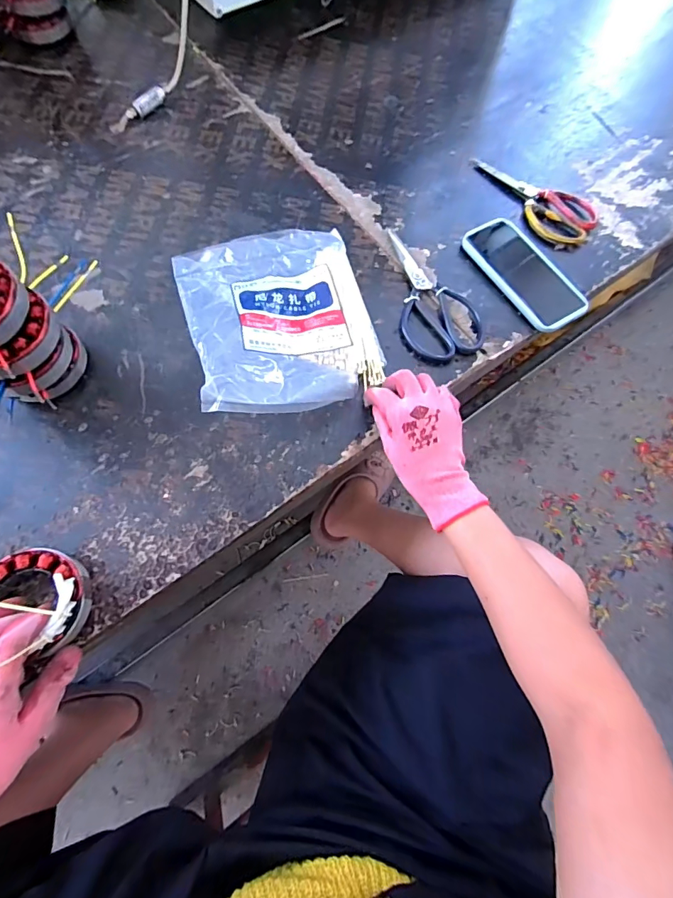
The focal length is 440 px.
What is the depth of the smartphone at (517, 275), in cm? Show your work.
Opposite edges: (478, 226), (570, 323)
Real size across the view: about 16.9 cm
Size in the image = sqrt((570 - 478)^2 + (323 - 226)^2) = 134 px
Depth = focal length * real size / size in the image = 440 * 16.9 / 134 = 55.5 cm
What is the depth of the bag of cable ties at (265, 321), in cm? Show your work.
Opposite edges: (191, 340), (364, 304)
Real size across the view: about 19.2 cm
Size in the image = sqrt((364 - 191)^2 + (340 - 304)^2) = 177 px
Depth = focal length * real size / size in the image = 440 * 19.2 / 177 = 47.7 cm
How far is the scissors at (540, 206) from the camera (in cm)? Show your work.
Opposite edges: (471, 163), (596, 226)
Real size across the view: about 19.9 cm
Size in the image = sqrt((596 - 471)^2 + (226 - 163)^2) = 140 px
Depth = focal length * real size / size in the image = 440 * 19.9 / 140 = 62.5 cm
